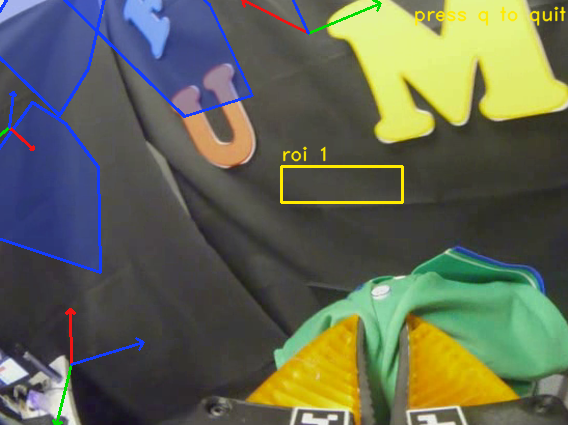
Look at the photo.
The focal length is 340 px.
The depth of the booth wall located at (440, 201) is 634 millimeters.
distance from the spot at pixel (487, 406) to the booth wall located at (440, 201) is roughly 642 millimeters
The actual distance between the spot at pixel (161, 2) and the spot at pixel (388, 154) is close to 856 millimeters.
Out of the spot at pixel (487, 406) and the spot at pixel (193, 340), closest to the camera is the spot at pixel (487, 406).
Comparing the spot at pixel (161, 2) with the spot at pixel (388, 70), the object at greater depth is the spot at pixel (161, 2).
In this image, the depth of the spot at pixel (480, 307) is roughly 128 millimeters.
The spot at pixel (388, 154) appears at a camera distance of 636 millimeters.
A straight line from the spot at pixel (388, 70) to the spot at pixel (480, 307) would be 521 millimeters long.
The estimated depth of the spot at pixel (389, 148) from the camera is 624 millimeters.
